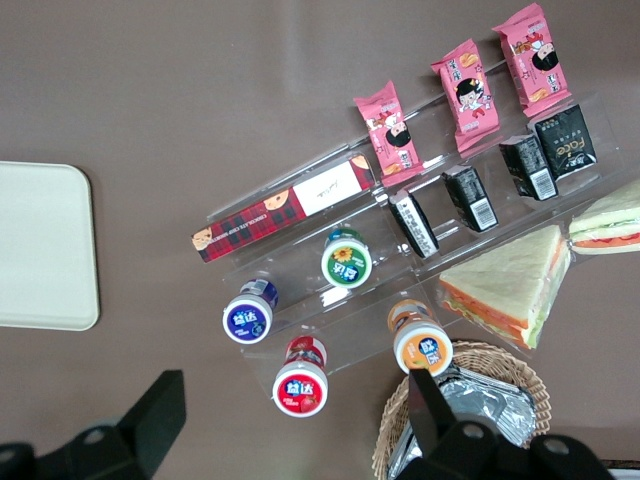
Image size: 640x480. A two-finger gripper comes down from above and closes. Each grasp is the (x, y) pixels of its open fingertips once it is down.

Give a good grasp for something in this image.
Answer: [[433, 117], [490, 73]]

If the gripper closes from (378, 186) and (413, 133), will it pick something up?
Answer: No

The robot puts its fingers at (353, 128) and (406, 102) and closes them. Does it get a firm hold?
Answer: Yes

